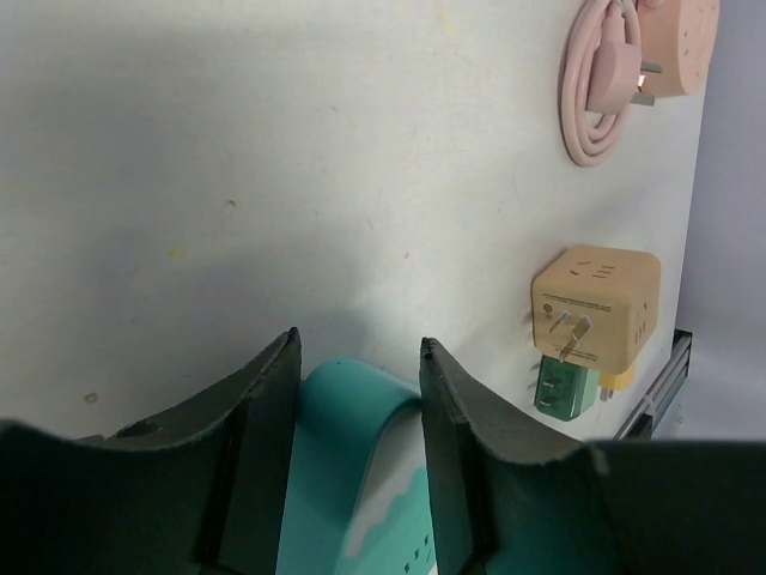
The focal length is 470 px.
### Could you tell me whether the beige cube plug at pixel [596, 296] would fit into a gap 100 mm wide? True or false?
true

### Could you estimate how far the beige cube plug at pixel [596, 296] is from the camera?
Close to 256 mm.

